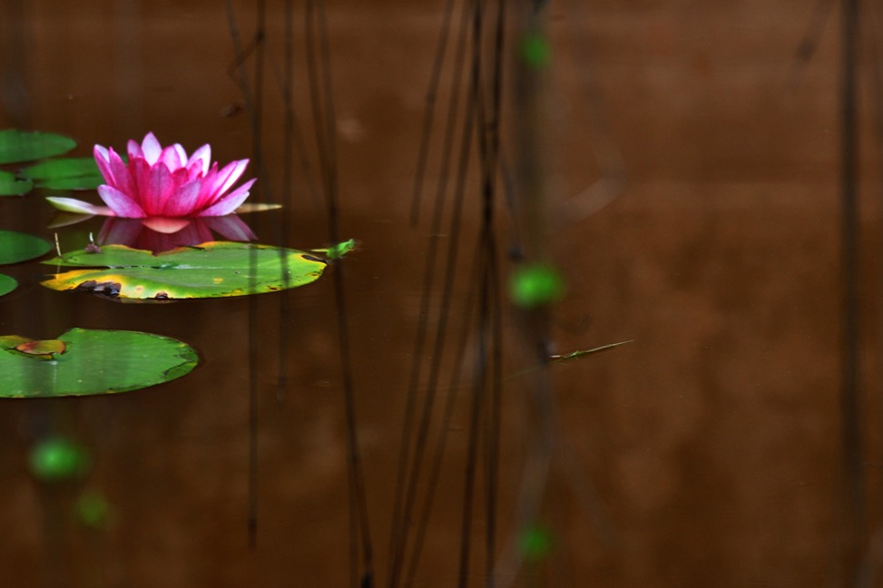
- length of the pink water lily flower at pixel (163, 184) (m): 0.122
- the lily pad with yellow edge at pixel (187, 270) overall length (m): 0.154
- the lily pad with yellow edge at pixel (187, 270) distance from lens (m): 1.064
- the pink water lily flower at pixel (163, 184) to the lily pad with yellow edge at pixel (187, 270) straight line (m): 0.084
